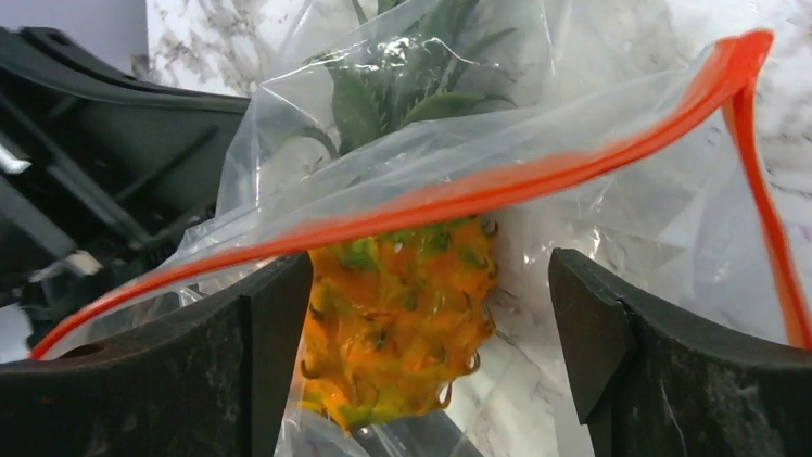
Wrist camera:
Horizontally in the image, which side of the pineapple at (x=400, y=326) is the gripper on?
a. left
b. right
Answer:
b
Going by the picture alone, is the leaf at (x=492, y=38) up or down from the pineapple? Pick one.
a. down
b. up
Answer:
b
Would moving the gripper to the right take it away from the leaf?
a. Yes
b. No
Answer:
b
Assess: does a 0.04 m forward motion of the gripper take the fingertips past the leaf?
a. No
b. Yes
Answer:
a
